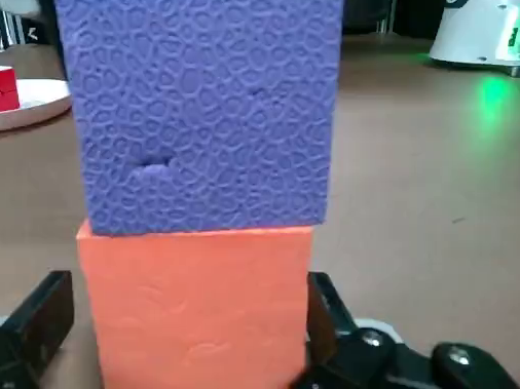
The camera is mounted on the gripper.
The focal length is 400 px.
In this picture, how far from the camera is the purple foam block @ x=207, y=96, in m? Answer in a sentence.
Looking through the camera, the purple foam block @ x=207, y=96 is about 0.089 m away.
Where do I need to move, side to side and up and down, to be pointing at the purple foam block @ x=207, y=96, in m? Answer in a sentence.
To point right at the purple foam block @ x=207, y=96, I need to shift 0.008 m right and 0.070 m up.
How far is the orange foam block @ x=196, y=307 from the end of the gripper fingers, in m? Answer in a sentence.
Right now, the orange foam block @ x=196, y=307 is 0.048 m from the gripper tips.
